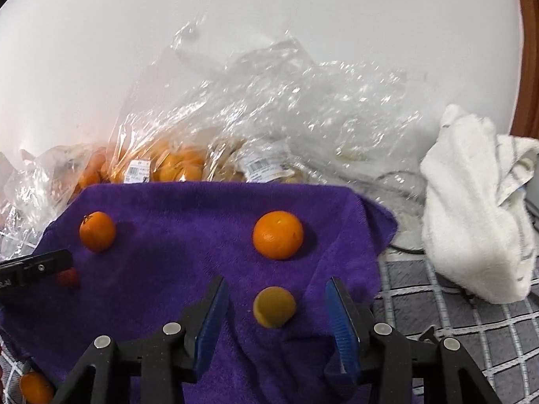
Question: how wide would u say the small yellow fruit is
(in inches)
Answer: ~1.1 inches

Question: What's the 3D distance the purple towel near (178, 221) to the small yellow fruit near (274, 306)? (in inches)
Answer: ~5.7 inches

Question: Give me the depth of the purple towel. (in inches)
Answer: ~9.2 inches

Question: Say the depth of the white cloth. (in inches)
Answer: ~5.4 inches

